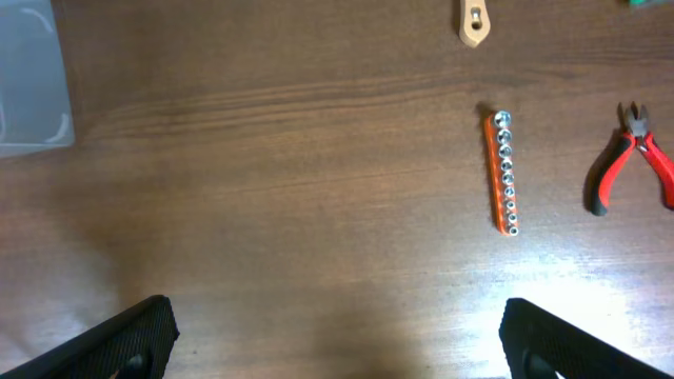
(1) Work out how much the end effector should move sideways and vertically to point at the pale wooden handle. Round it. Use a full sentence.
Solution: Centering the claw on the pale wooden handle means moving it 14 centimeters to the right and 8 centimeters up.
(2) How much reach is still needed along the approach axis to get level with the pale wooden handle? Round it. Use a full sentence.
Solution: Along the tool axis, the pale wooden handle sits beyond the tool tip by 30 centimeters.
